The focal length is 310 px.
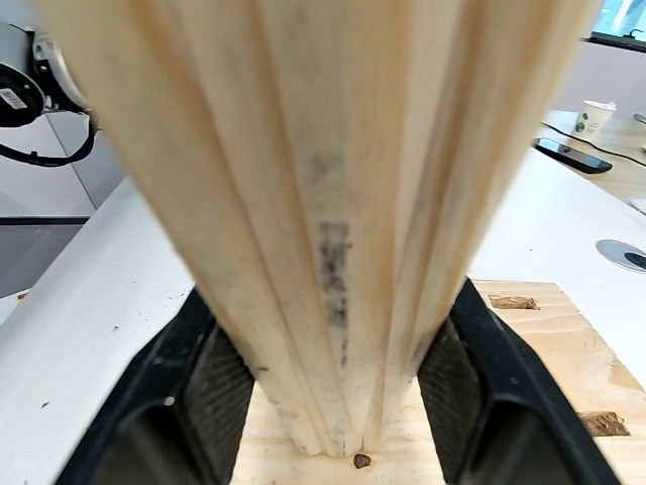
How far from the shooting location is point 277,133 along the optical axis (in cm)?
4.0

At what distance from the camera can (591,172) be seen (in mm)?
472

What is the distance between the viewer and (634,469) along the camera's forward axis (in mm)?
125

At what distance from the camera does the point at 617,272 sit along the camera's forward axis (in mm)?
266

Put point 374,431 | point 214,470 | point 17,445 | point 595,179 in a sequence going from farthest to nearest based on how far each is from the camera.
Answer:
point 595,179 → point 17,445 → point 374,431 → point 214,470

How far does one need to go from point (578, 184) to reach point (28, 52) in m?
0.613

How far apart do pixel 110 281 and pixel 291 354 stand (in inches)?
9.39

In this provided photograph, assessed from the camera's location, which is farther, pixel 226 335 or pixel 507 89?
pixel 226 335

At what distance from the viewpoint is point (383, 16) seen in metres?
0.033

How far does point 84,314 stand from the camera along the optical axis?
212 millimetres

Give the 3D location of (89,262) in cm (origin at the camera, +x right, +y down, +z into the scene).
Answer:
(-19.9, 0.7, 25.5)

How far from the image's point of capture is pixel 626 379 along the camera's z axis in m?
0.158

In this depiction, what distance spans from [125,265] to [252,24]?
0.904 ft

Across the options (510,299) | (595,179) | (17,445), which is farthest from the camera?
(595,179)

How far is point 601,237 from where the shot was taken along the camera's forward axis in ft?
1.007

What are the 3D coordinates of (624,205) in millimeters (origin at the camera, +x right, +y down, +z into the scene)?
(352, -57, 361)

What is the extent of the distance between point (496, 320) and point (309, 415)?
0.186 ft

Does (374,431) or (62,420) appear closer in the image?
(374,431)

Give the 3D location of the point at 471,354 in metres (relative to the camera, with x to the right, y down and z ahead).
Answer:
(0.026, 0.018, 0.055)

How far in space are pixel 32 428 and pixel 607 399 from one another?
0.950 ft

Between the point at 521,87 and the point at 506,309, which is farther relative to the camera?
the point at 506,309

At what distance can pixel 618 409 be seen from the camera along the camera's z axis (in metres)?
0.146
